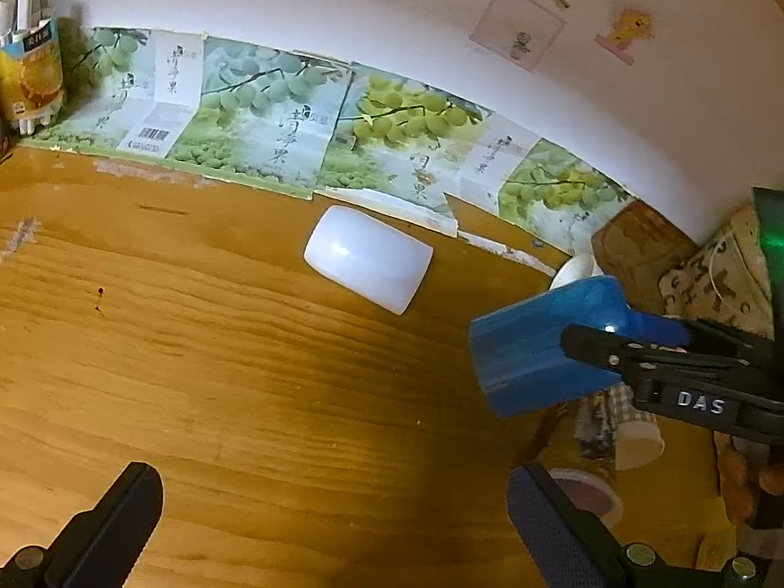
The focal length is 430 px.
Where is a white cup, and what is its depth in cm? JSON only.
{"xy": [369, 261], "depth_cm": 30.7}
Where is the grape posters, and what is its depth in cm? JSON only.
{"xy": [262, 119], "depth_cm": 41.7}
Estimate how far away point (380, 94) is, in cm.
37.4
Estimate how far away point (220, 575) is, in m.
0.236
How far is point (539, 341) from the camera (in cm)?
23.5
